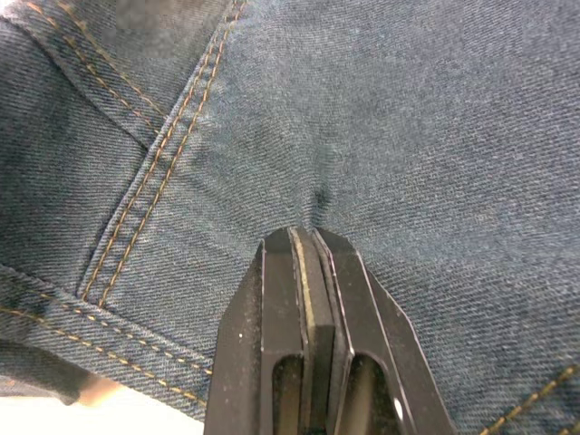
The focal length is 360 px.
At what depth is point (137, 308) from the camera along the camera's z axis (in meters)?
0.096

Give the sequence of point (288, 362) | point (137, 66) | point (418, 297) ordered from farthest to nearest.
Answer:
point (137, 66)
point (418, 297)
point (288, 362)

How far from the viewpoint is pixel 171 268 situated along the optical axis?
9.7 centimetres

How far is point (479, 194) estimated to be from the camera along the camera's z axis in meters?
0.088

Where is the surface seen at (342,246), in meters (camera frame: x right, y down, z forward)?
(0.011, 0.007, 0.075)

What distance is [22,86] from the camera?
0.089 meters

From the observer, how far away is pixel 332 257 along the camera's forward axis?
0.073 m

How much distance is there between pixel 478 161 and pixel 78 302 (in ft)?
0.368

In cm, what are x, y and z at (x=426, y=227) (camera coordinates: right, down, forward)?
(3.5, 0.3, 8.9)

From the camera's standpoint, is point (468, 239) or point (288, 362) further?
point (468, 239)

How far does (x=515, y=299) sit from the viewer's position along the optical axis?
7.3 cm

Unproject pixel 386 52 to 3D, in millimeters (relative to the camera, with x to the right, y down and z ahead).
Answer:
(32, -54, 117)

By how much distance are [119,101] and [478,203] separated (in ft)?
0.356

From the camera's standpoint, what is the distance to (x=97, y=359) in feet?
0.295

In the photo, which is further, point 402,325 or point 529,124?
point 529,124

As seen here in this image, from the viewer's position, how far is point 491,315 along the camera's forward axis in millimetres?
74

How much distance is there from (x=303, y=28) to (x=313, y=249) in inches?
3.48

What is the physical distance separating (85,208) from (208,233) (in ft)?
0.116

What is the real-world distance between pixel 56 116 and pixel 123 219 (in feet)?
0.111

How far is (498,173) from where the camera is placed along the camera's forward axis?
0.088 m

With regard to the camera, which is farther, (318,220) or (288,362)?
(318,220)

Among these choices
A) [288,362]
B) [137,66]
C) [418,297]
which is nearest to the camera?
[288,362]

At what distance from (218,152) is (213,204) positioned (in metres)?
0.017
